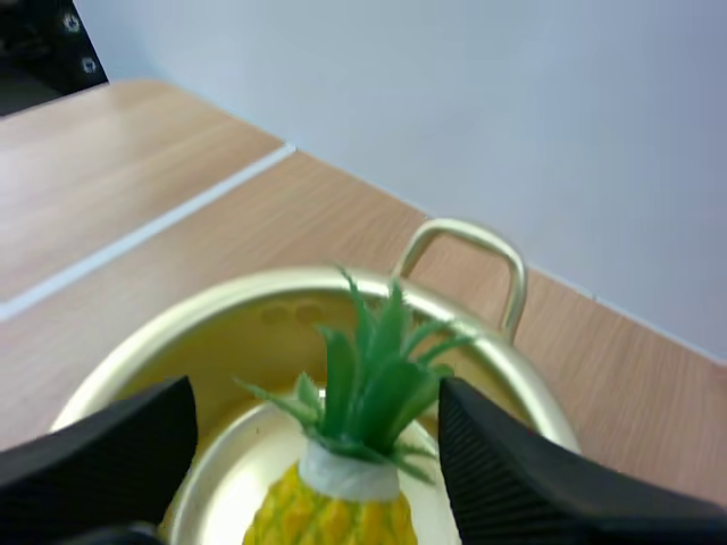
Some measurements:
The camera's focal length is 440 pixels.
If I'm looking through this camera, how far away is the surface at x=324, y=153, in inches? 14.3 in
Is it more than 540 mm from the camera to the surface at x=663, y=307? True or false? false
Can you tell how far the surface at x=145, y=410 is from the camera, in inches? 3.6 in
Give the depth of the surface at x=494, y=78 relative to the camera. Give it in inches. 9.3 in
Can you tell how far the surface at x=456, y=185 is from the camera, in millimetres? 297 mm
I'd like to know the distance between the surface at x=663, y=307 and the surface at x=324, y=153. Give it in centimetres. 26.3 cm
